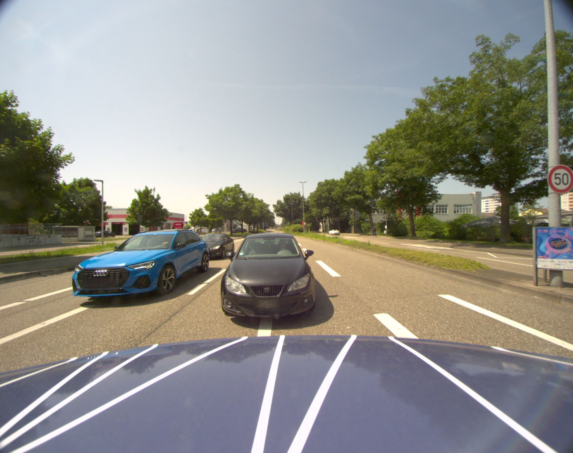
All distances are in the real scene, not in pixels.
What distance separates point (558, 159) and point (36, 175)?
27592mm

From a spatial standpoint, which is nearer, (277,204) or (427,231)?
(427,231)

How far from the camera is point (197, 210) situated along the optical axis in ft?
184

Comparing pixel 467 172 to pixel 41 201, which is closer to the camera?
pixel 41 201

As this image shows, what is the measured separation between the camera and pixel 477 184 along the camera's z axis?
19508 mm

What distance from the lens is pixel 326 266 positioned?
29.8ft

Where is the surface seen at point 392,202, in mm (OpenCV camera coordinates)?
(15544, -3513, 31648)

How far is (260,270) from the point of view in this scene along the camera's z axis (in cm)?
380

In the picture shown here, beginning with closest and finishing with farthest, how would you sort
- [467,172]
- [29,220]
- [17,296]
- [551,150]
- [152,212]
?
[17,296]
[29,220]
[551,150]
[467,172]
[152,212]

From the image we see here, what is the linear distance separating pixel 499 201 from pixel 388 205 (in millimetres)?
14237

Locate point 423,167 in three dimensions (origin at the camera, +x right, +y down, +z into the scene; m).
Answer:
(12.18, -5.19, 19.20)

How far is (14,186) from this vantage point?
32.6 feet

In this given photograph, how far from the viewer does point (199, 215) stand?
56646 mm

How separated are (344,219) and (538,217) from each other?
137 ft

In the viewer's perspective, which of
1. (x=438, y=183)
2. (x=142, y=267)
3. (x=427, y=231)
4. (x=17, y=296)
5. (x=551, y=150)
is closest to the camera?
(x=142, y=267)

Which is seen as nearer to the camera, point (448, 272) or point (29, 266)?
point (448, 272)

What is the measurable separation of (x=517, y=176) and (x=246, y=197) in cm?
3755

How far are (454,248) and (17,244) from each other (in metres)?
36.2

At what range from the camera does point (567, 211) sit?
76.7ft

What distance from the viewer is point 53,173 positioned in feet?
34.4

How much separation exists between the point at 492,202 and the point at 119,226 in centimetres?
8184

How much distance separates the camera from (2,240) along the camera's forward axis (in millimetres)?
16465

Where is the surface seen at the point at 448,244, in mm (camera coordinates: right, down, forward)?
(14849, 1656, 19699)
